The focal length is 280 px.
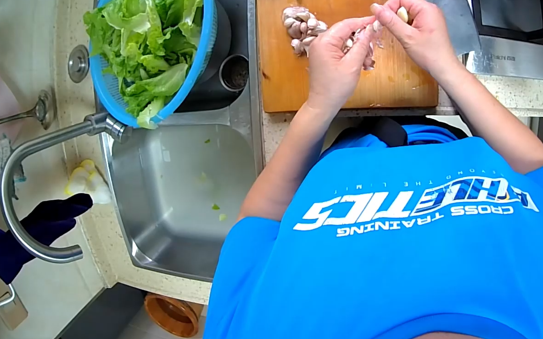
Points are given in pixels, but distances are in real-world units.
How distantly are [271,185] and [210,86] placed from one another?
1.160 feet

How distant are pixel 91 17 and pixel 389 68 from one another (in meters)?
0.53

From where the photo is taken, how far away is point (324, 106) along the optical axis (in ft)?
1.01

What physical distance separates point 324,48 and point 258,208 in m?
0.22

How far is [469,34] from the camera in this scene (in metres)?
0.32

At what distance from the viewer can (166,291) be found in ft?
2.16

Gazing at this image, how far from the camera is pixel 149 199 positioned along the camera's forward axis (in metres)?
0.71

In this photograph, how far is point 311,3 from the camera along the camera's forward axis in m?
0.36

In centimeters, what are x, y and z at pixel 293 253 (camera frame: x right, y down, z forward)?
(1.8, 7.3, 23.6)

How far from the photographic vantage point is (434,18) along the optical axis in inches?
9.22

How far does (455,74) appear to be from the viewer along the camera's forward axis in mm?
249

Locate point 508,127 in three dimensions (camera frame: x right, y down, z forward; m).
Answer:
(0.269, -0.044, 0.237)

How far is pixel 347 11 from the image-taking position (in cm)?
35.8

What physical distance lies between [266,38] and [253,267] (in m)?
0.32

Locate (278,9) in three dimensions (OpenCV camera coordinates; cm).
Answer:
(0.3, -24.0, 37.7)

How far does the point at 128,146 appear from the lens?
2.038 feet

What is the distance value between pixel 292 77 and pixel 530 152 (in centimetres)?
34.7
